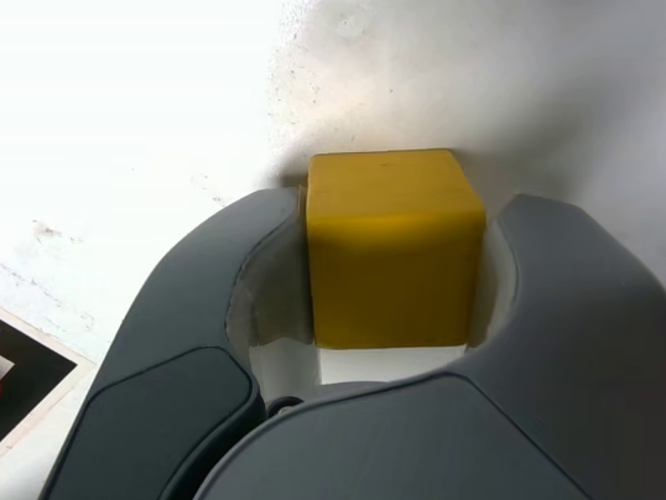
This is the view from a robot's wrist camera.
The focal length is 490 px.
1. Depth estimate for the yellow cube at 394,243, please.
10.6cm
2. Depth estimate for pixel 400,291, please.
11.2cm
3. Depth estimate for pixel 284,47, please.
12.5cm
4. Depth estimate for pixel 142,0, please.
11.7cm
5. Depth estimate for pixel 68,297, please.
16.8cm
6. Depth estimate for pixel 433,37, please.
12.4cm
